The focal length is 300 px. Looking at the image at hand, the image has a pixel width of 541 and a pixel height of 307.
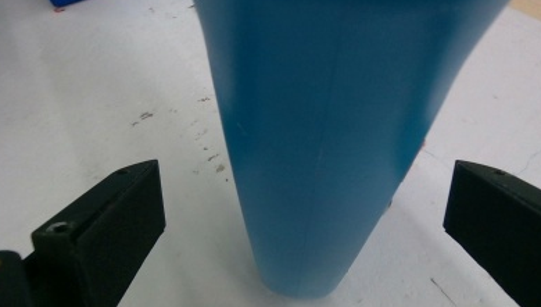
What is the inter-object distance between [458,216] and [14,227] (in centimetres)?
22.4

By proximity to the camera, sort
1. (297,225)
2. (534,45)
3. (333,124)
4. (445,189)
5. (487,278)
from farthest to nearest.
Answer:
(534,45) > (445,189) > (487,278) > (297,225) > (333,124)

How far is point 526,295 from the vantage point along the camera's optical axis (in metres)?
0.068

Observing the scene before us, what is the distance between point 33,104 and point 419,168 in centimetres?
28.2

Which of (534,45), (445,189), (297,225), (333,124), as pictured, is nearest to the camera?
(333,124)

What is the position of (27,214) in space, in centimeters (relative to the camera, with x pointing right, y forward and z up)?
(-14.5, 18.1, -3.6)

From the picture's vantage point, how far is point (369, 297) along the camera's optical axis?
148mm

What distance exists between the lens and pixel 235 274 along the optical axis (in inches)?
6.20

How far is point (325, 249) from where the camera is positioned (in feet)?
0.331

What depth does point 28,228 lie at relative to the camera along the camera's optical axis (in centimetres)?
17.6

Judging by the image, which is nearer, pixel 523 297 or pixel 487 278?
pixel 523 297

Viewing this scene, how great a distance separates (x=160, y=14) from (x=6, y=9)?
0.160 m

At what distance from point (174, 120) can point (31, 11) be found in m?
0.225

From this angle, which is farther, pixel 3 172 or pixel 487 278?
pixel 3 172

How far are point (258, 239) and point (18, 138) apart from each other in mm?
206

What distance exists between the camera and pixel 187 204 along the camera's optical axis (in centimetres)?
18.1

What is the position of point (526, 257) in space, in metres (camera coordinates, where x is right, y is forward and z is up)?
(0.059, 0.068, -0.024)

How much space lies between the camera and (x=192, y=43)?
267 mm

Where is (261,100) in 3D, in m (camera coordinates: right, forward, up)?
(-0.002, 0.061, 0.011)

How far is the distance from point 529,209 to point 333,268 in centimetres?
6.9

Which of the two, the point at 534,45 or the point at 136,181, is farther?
the point at 534,45

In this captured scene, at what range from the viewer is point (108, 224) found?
67 millimetres

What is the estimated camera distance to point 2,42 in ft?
0.908
